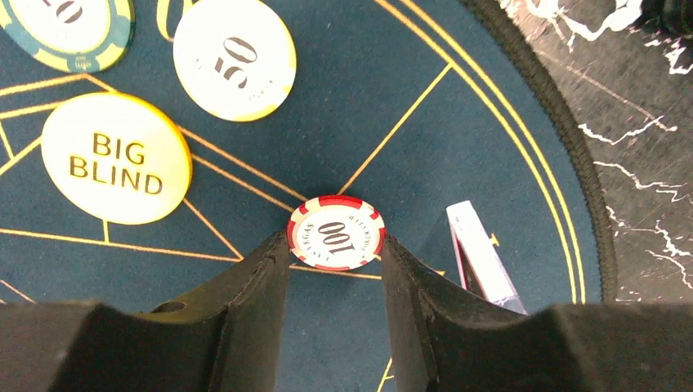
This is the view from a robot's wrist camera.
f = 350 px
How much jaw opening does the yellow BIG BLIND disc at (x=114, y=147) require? 51 millimetres
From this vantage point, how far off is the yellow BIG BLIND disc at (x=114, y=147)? 125 millimetres
